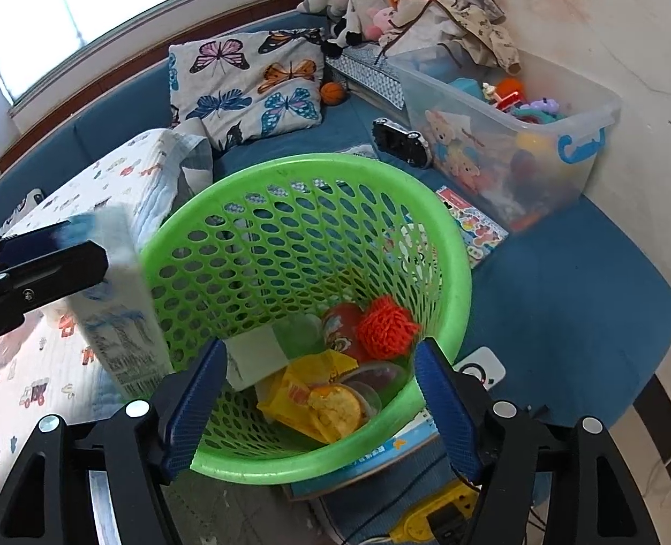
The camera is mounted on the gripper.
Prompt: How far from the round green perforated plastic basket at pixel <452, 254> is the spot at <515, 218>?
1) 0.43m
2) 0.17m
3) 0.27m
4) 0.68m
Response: 1) 0.43m

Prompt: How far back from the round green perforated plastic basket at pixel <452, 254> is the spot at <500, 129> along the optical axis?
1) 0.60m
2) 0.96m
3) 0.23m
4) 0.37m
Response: 3) 0.23m

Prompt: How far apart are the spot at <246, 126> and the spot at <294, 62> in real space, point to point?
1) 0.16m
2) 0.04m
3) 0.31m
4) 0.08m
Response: 3) 0.31m

